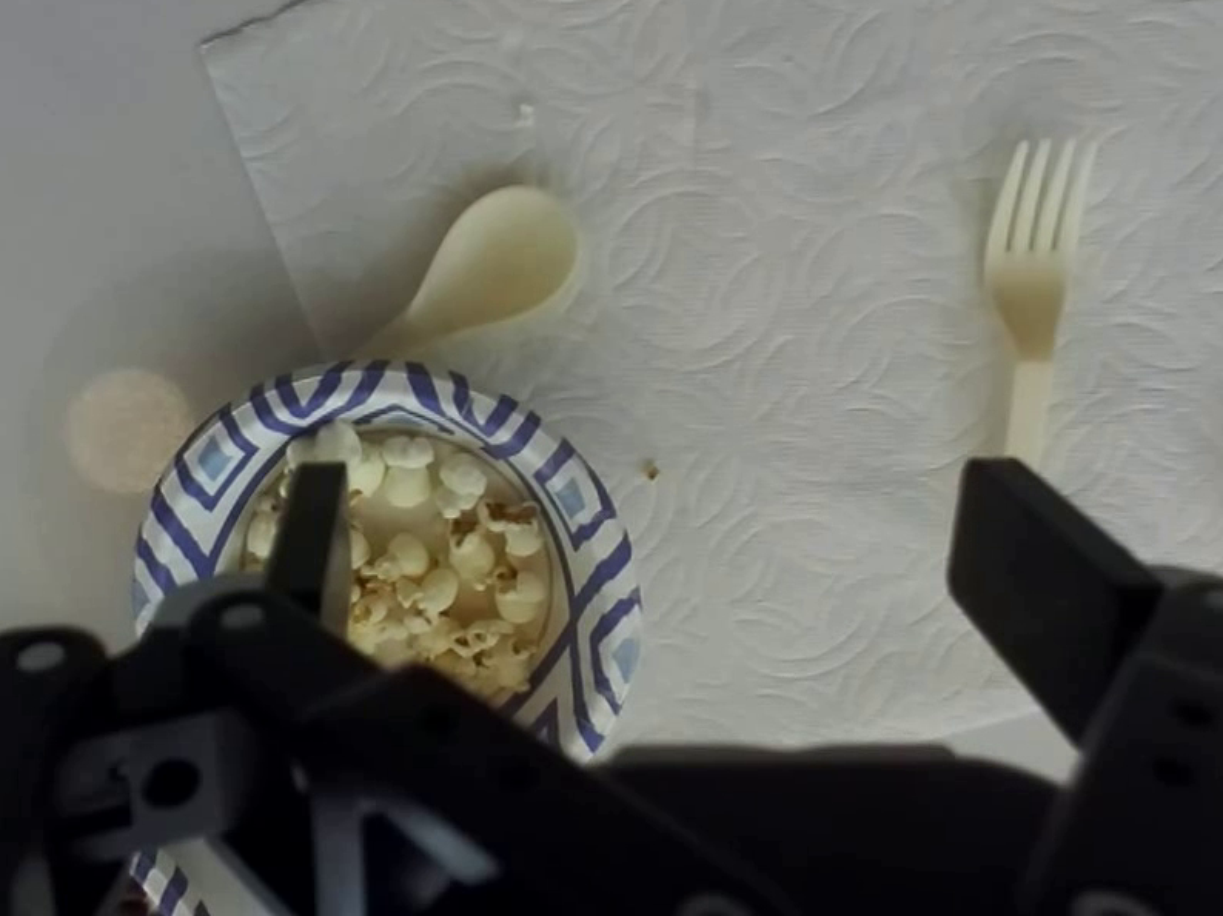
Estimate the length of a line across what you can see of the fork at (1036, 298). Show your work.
Physical size ≈ 2.0 cm
Edge pixels: (989, 291), (1063, 303)
Size in the image = √((1063 - 989)² + (303 - 291)²) = 75 px
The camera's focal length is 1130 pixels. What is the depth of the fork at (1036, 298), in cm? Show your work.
Distance from the camera = focal length × physical size / size in the image = 1130 × 2.0 / 75 = 30.1 cm
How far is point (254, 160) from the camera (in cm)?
34.0
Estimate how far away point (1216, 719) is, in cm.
9.2
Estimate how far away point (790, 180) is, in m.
0.327
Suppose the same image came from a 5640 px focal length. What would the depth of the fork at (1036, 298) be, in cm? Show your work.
Distance from the camera = focal length × physical size / size in the image = 5640 × 2.0 / 75 = 150.4 cm
